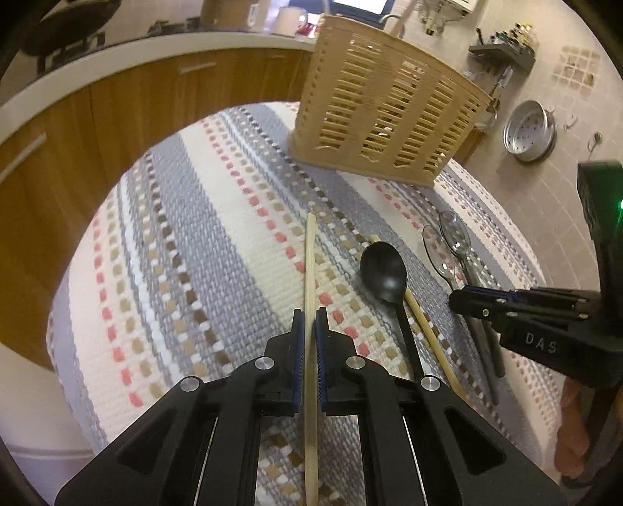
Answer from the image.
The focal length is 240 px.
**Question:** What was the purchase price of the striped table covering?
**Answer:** The photo cannot tell.

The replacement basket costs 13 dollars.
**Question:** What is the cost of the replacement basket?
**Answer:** 13 dollars.

**Question:** Tell me the distance from the viewpoint to the pale wooden chopstick near (x=310, y=273). Give it in cm. No need to be exact. Answer in a sentence.
**Answer:** The distance between the camera and the pale wooden chopstick near (x=310, y=273) comes out to 15 centimetres.

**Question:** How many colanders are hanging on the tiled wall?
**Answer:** There is one colander hanging on the wall.

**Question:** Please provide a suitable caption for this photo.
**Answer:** A robotic gripper holds a slender wooden stick above a striped cloth in a kitchen.

